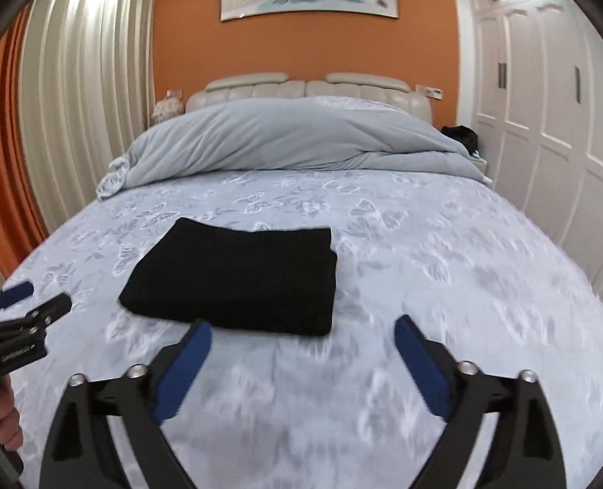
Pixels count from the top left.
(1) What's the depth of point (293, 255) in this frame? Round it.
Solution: 34 centimetres.
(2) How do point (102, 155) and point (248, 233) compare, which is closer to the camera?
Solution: Point (248, 233).
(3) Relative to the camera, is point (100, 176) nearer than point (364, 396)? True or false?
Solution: False.
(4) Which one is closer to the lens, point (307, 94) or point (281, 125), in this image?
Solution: Point (281, 125).
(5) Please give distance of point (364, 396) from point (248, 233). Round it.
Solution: 30 centimetres.
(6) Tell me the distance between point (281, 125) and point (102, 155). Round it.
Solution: 148 centimetres.
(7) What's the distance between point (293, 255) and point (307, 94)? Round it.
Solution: 153 centimetres.
